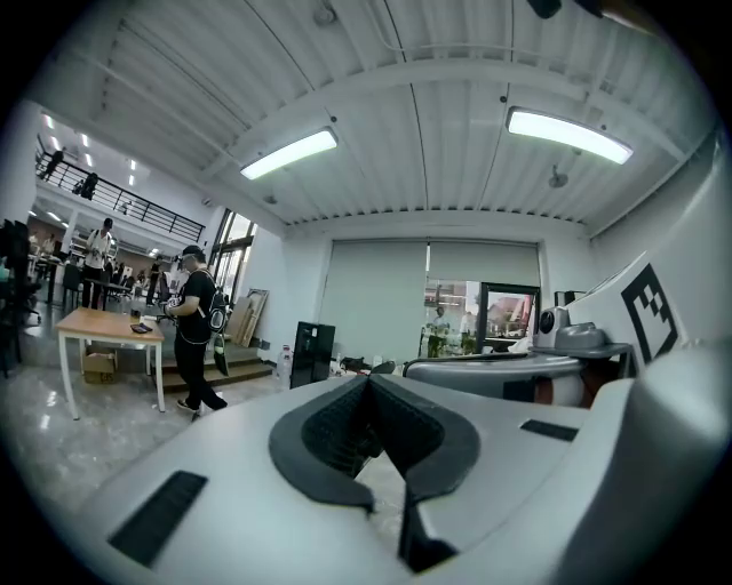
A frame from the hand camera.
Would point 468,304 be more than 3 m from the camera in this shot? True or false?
false
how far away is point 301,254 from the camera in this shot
3.40 m
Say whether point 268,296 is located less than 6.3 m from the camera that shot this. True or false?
true
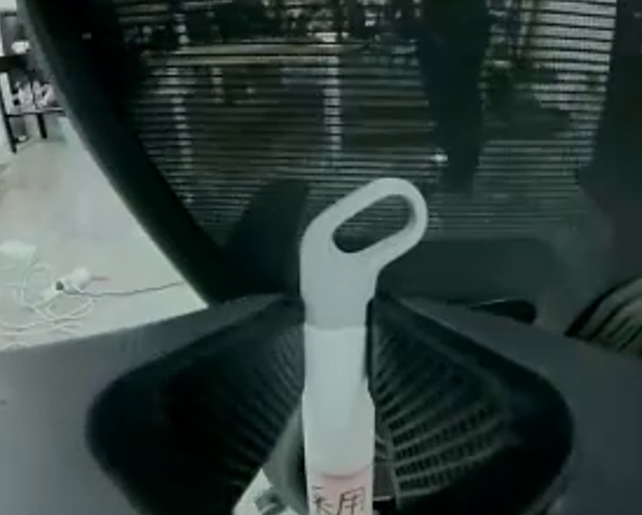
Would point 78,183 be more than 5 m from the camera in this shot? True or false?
false
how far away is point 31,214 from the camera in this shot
1.83 m
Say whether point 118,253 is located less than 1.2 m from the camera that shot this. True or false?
false
